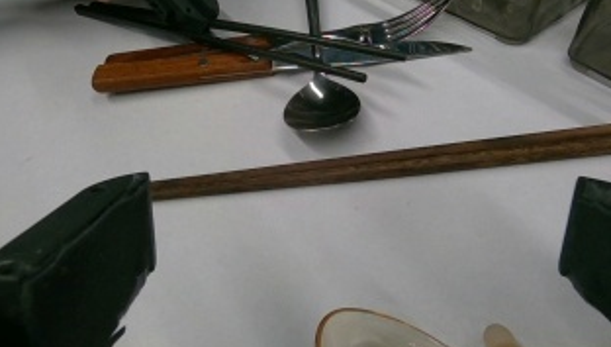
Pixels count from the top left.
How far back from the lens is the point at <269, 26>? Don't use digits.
Twenty-six centimetres
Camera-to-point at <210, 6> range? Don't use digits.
Twenty-five centimetres
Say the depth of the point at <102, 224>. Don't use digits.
Seven centimetres
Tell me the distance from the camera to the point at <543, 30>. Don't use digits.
Twenty-three centimetres
